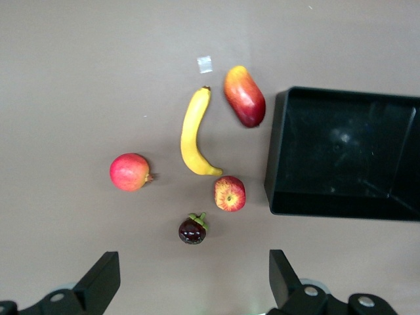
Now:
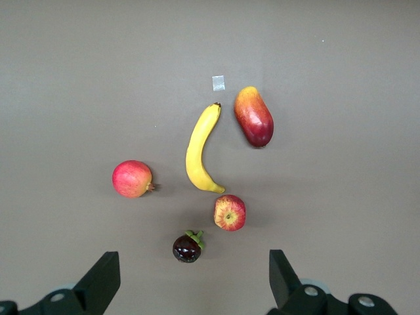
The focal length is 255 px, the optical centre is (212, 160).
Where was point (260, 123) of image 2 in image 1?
[252, 104]
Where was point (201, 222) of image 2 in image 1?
[203, 205]
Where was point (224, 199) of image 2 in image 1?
[223, 182]
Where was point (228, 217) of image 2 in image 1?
[228, 199]
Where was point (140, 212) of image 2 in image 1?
[141, 202]
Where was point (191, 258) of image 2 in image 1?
[198, 239]
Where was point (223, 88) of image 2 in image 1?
[210, 69]
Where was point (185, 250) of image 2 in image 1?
[191, 233]
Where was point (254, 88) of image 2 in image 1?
[242, 68]
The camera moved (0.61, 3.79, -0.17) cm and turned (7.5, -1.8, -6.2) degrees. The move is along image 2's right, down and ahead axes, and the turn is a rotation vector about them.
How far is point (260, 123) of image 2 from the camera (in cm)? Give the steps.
Same point in image 1: (252, 104)
Lens distortion: small
Corrected for the turn = (252, 104) rotated by (-7.5, 1.8, 6.2) degrees = (263, 143)
Parallax in y = 143 - 123 = 20 px
Pixels from centre = 143 - 160 = -17 px
Depth = (focal length × move down - pixels from centre × move ahead) / parallax = (255 × 3.79 - (-17) × (-0.17)) / 20 = (966.45 - 2.89) / 20 = 963.56 / 20 = 48.2 cm
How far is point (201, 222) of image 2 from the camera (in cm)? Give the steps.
Same point in image 1: (203, 205)
Lens distortion: small
Corrected for the turn = (203, 205) rotated by (-7.5, 1.8, 6.2) degrees = (204, 239)
Parallax in y = 239 - 222 = 17 px
Pixels from centre = 239 - 160 = 79 px
Depth = (focal length × move down - pixels from centre × move ahead) / parallax = (255 × 3.79 - 79 × (-0.17)) / 17 = (966.45 - (-13.43)) / 17 = 979.88 / 17 = 57.6 cm
